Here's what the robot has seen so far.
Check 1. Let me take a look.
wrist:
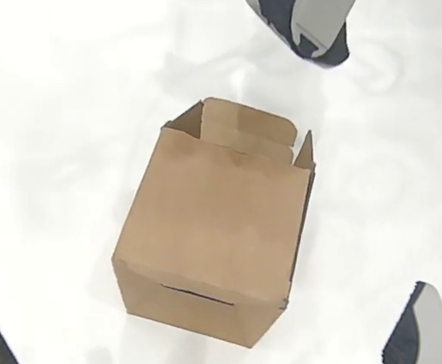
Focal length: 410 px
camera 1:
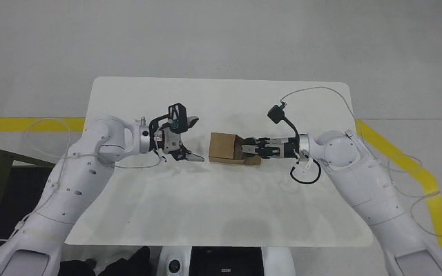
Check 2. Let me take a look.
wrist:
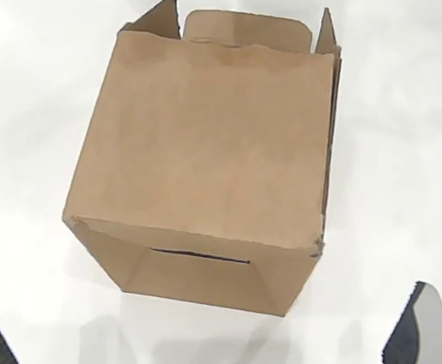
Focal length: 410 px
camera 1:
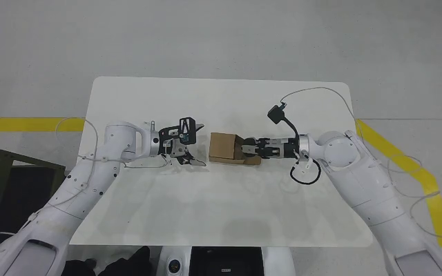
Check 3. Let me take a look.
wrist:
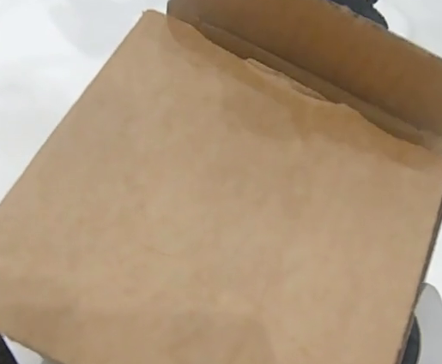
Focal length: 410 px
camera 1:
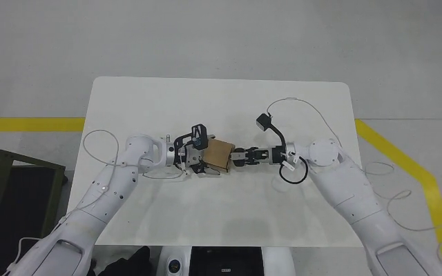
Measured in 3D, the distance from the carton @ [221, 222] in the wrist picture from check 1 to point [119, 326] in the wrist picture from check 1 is 4 in.
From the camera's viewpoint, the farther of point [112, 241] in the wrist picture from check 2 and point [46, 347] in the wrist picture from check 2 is point [46, 347] in the wrist picture from check 2.
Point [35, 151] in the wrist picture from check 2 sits 9 in from the camera.
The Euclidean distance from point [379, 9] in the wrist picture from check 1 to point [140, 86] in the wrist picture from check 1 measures 10 in.
